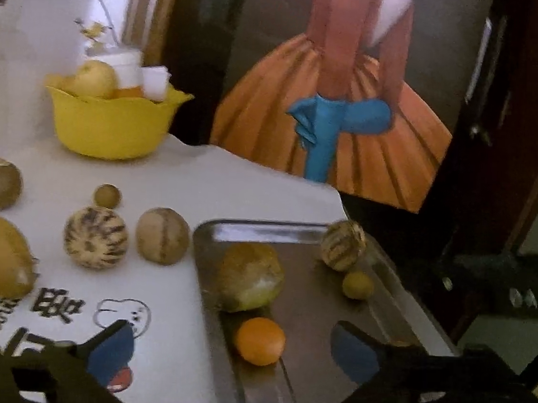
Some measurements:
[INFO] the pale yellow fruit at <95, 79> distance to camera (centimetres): 36
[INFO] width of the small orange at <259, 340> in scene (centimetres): 3
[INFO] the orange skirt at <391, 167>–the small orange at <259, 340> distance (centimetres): 77
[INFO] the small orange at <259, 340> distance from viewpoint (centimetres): 23
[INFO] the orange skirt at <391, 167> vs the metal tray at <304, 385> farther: orange skirt
